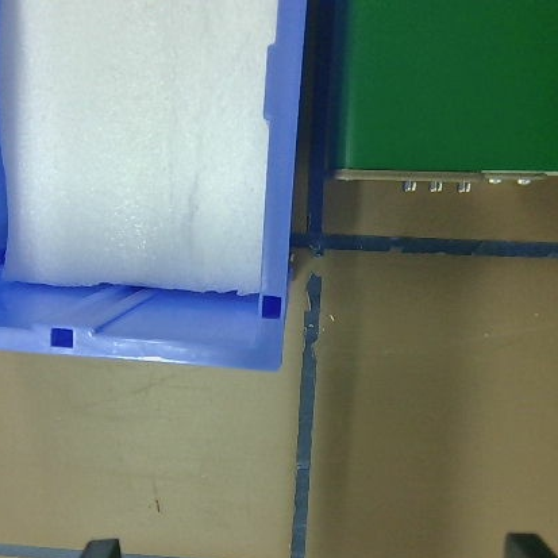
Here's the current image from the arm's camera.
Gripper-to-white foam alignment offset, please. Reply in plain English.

The offset is 0.09 meters left and 0.15 meters up.

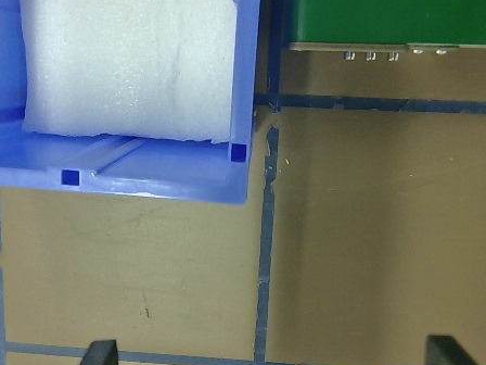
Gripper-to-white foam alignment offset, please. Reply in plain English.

The offset is 0.09 meters left and 0.16 meters up.

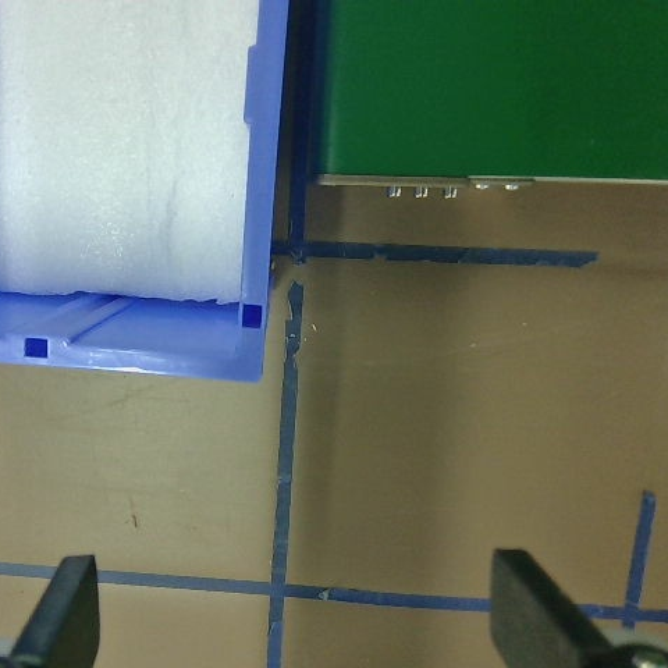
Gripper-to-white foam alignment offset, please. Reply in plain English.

The offset is 0.09 meters left and 0.15 meters up.

